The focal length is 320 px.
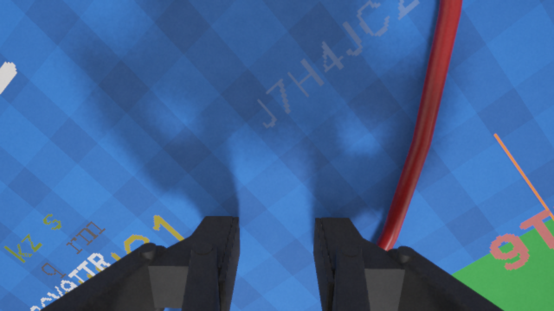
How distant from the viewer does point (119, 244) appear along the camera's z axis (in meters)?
0.118

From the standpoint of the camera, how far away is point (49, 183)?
4.36 inches

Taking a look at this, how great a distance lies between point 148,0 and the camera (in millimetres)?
88

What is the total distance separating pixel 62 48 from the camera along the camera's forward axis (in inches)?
3.72

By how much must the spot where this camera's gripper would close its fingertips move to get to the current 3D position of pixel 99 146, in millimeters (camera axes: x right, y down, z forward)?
(-58, -30, -4)

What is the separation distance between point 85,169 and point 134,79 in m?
0.037

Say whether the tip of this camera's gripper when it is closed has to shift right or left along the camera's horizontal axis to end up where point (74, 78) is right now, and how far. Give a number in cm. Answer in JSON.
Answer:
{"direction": "left", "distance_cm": 6.2}

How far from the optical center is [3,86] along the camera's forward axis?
0.100 m

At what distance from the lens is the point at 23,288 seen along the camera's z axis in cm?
12.9

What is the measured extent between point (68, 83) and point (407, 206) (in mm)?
111

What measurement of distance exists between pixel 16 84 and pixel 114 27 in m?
0.038

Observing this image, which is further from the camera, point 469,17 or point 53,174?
point 53,174

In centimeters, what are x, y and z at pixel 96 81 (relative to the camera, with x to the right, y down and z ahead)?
(-5.5, -2.3, 9.7)

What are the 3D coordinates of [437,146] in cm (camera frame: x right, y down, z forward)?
(4.9, -0.3, 9.7)

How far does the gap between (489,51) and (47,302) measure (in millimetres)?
181

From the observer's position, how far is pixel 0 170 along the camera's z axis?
11.0cm

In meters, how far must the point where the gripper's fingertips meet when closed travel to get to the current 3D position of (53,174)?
0.079

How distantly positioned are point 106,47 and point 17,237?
0.270 ft

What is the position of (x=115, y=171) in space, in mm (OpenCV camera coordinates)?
(-54, 5, 107)

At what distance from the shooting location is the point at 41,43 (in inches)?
3.71

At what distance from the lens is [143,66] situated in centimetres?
9.5

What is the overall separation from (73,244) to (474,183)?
142mm
